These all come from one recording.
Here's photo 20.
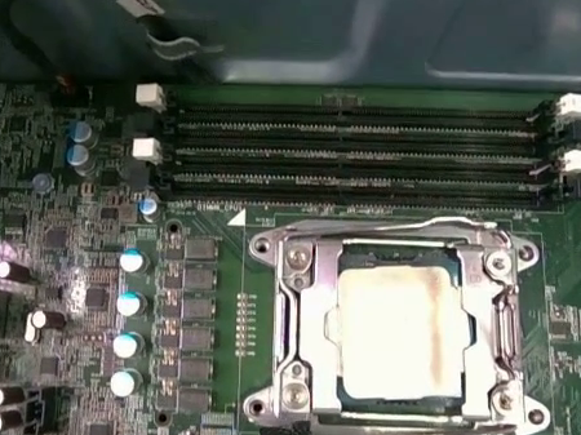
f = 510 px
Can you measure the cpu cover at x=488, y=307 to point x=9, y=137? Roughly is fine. 18 cm
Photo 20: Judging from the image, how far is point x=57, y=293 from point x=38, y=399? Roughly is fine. 4 cm
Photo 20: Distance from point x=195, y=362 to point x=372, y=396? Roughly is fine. 6 cm
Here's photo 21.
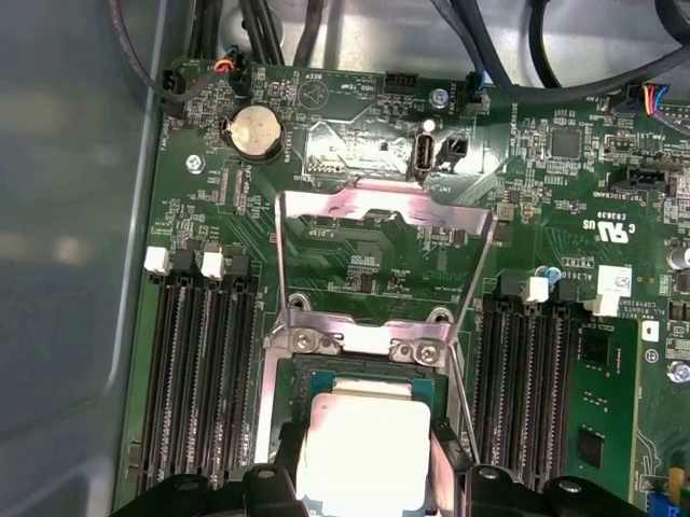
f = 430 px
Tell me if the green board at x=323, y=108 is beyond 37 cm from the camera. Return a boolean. False
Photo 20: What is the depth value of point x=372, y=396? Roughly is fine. 16 cm
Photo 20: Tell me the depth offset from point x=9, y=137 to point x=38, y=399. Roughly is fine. -3 cm
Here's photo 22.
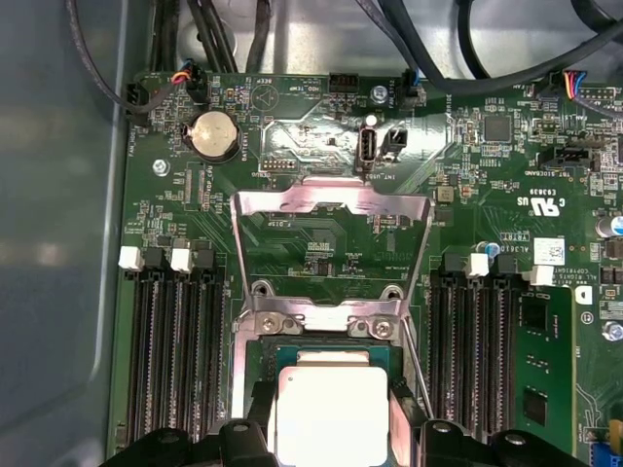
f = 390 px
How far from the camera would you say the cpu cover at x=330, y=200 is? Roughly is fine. 16 cm
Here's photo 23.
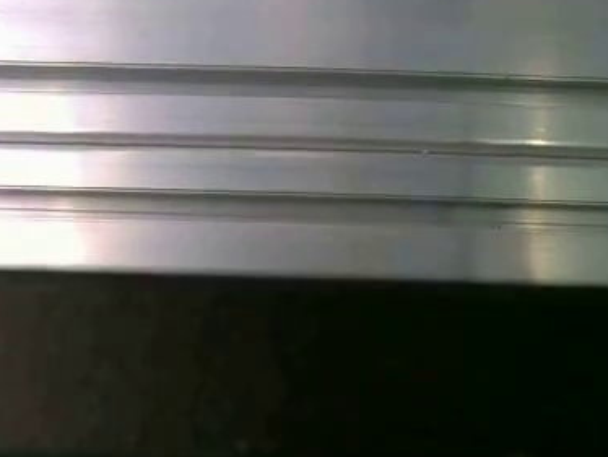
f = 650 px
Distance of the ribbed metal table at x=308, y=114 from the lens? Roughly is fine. 21 cm
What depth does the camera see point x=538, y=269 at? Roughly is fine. 21 cm
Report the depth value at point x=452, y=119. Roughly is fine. 21 cm
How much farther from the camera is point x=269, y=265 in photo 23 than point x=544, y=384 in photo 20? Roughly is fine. 3 cm
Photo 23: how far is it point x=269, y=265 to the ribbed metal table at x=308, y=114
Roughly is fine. 5 cm
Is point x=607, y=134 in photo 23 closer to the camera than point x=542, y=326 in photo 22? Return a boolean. False
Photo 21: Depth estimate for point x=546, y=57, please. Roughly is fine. 18 cm
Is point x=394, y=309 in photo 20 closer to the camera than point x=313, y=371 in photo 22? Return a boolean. False
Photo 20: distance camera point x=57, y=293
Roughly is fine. 17 cm
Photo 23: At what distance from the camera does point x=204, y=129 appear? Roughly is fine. 21 cm
